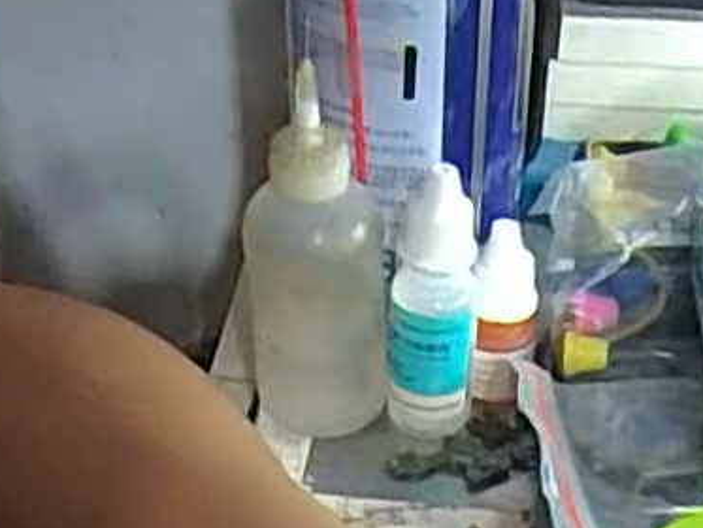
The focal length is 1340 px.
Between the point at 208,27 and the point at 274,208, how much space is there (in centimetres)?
29.6

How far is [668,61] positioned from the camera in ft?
1.45

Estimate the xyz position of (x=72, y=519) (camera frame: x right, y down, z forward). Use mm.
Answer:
(-54, 49, 261)

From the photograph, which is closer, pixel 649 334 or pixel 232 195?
pixel 649 334

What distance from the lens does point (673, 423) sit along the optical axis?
0.34m

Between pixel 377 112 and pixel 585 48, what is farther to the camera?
pixel 585 48

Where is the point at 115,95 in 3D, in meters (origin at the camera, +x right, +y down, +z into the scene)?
(-0.109, -0.078, 0.632)

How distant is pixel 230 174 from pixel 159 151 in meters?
0.04

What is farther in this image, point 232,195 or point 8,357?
point 232,195

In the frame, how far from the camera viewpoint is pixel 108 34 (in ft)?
2.01

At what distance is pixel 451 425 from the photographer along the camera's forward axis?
363 millimetres

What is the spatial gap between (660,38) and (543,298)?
119mm

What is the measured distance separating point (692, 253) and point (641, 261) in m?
0.01

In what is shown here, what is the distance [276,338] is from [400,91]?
0.07 m

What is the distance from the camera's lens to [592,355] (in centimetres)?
36.1

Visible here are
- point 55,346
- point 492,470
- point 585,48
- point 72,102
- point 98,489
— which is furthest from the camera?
point 72,102

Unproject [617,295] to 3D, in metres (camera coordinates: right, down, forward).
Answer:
(0.074, 0.009, 0.368)

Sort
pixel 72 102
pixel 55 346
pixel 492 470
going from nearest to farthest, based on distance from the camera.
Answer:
pixel 55 346 → pixel 492 470 → pixel 72 102

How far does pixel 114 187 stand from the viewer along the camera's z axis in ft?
2.15

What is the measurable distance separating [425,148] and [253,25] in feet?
0.92

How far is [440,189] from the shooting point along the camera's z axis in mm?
325

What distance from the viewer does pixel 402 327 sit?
345mm

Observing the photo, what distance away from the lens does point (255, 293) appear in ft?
1.15
